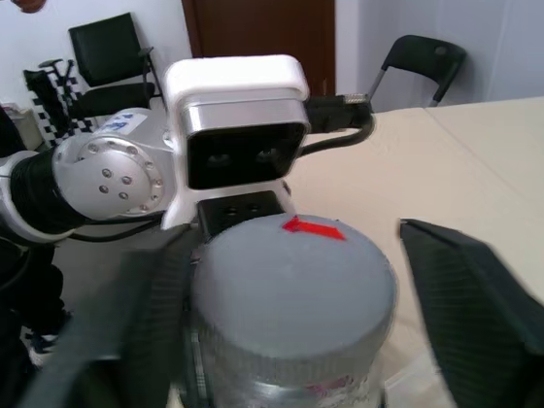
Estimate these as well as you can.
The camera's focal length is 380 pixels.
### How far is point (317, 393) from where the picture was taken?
The distance between the lens and point (317, 393) is 7.6cm.

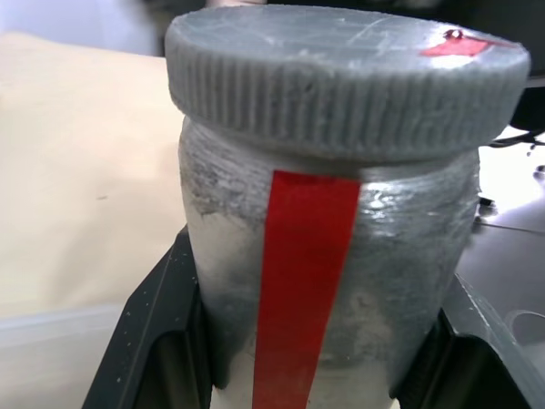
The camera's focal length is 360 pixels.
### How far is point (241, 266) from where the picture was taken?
The distance between the lens and point (241, 266) is 5.4cm.

